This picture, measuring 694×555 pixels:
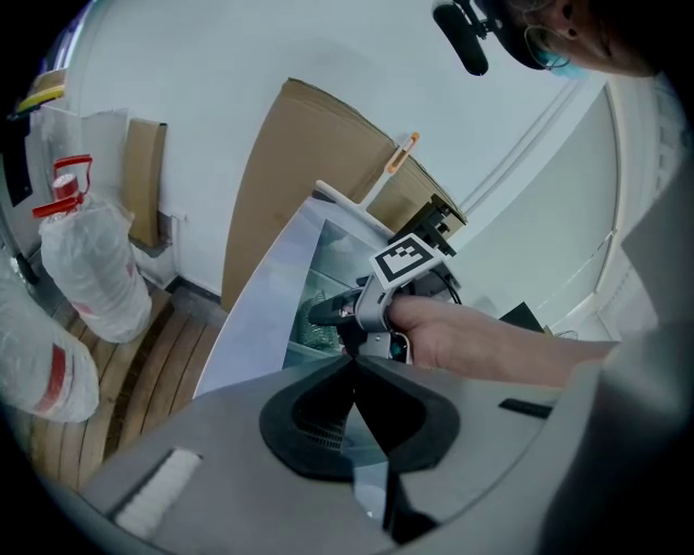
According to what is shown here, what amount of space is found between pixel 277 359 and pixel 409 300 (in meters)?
0.133

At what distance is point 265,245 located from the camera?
0.513 m

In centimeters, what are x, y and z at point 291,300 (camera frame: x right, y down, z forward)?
(-5.4, 2.4, 14.8)

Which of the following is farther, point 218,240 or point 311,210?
point 218,240

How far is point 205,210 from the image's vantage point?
0.431 meters

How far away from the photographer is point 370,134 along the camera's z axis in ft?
1.025

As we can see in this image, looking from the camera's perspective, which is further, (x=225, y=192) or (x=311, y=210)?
(x=225, y=192)

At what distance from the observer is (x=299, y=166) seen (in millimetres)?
361

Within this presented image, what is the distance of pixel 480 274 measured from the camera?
31.41 inches

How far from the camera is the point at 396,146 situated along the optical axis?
328 millimetres

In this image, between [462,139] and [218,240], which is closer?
[462,139]

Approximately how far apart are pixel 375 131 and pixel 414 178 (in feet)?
0.497

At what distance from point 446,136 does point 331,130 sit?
295 millimetres

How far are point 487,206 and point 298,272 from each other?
589 mm

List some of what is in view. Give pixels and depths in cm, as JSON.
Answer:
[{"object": "cardboard sheet", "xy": [294, 185], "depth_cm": 39.3}]

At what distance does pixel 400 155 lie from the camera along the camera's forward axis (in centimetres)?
33.1

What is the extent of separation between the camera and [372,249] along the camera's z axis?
13.89 inches

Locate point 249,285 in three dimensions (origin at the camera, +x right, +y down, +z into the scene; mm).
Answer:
(-87, 9, 131)
